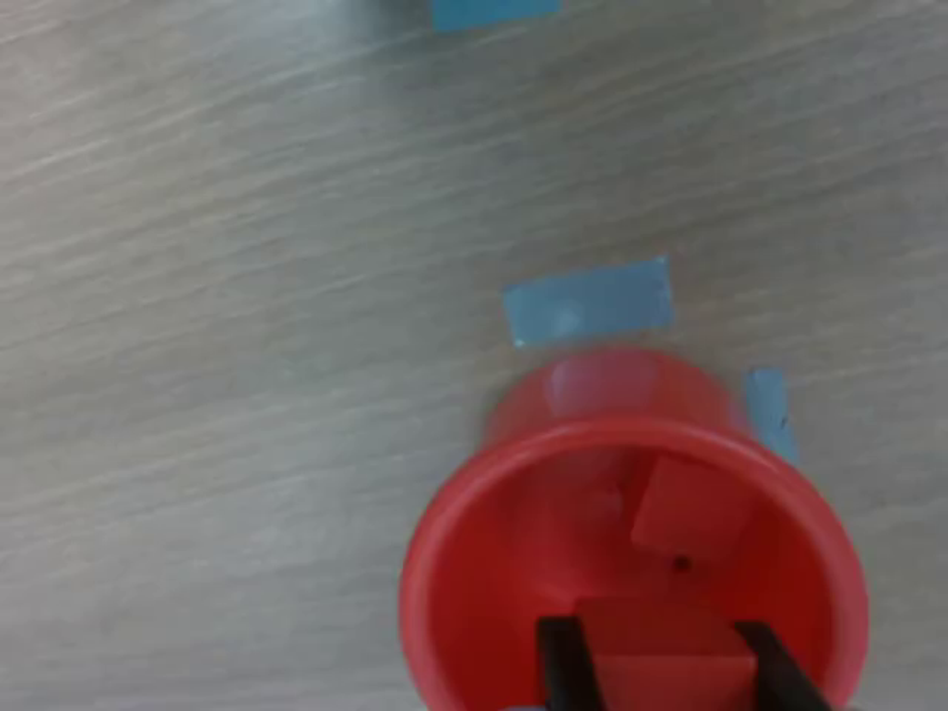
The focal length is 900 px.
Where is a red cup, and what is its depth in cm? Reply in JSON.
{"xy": [619, 480], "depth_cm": 25.3}
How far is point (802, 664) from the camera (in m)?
0.198
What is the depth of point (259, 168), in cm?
24.3
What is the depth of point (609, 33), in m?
0.222
